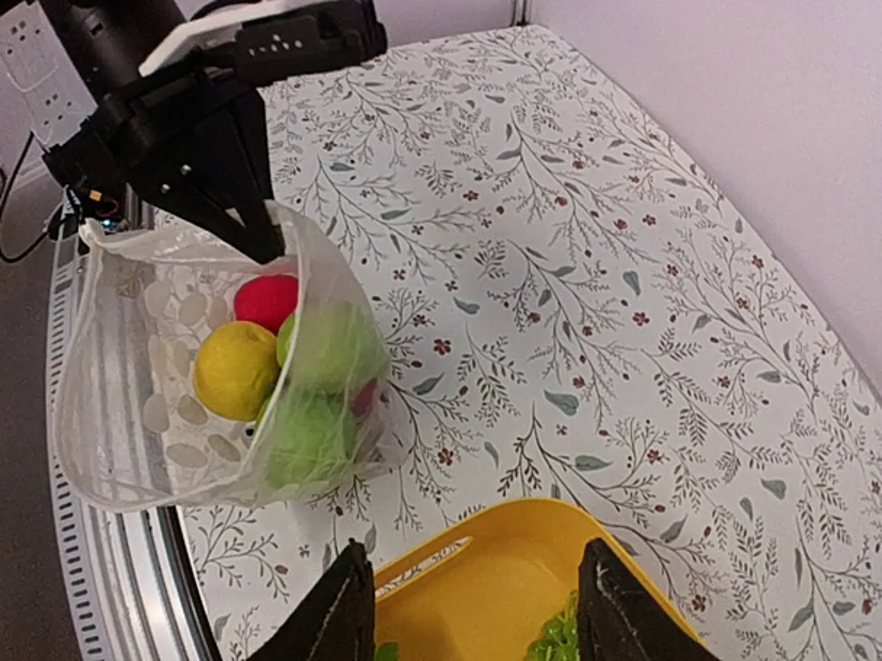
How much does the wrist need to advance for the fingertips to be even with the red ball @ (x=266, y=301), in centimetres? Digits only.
29.0
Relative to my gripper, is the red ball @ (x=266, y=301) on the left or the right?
left
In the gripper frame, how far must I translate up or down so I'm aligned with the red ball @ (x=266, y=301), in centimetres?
down: 7.1
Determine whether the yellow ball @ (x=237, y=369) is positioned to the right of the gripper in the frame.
No
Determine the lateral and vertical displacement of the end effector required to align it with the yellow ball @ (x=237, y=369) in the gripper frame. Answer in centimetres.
left: 16.3; down: 9.0
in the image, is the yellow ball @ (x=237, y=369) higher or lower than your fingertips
Higher
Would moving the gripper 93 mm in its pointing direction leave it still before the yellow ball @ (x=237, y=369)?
Yes
